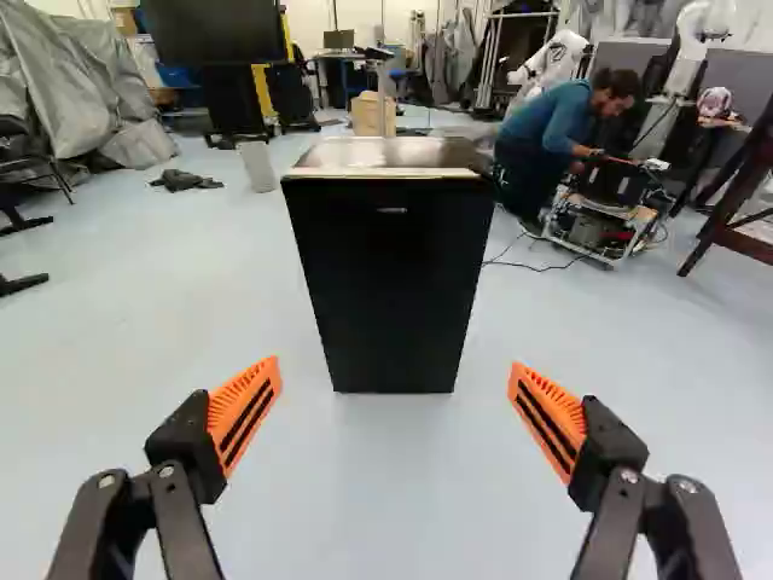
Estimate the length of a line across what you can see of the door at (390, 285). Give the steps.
Actual span ≈ 43.1 cm
Opposite edges: (308, 285), (475, 285)
Span in the image = 475 - 308 = 167 px
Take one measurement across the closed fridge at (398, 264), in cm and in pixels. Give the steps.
Actual span ≈ 44.3 cm
Opposite edges: (301, 264), (482, 264)
Span in the image = 482 - 301 = 181 px
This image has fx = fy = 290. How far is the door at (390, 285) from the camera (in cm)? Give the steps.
Distance from the camera = focal length · actual span / span in the image = 290 · 43.1 / 167 = 74.8 cm
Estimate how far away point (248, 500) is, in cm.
80.5
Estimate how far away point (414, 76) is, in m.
6.58
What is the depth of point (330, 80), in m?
6.07
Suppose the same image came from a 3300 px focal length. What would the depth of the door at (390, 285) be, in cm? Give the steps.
Distance from the camera = focal length · actual span / span in the image = 3300 · 43.1 / 167 = 851.7 cm
